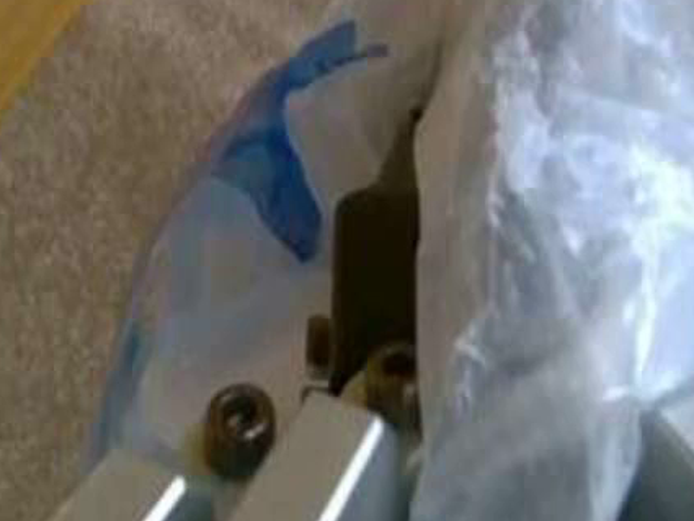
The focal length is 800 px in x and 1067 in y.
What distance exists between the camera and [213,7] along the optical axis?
430 millimetres

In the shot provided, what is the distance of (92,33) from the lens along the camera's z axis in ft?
1.352

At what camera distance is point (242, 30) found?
42.9 cm

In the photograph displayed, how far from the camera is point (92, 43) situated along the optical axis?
1.346 ft

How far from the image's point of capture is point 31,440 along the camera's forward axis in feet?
1.144

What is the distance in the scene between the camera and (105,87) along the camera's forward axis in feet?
1.327
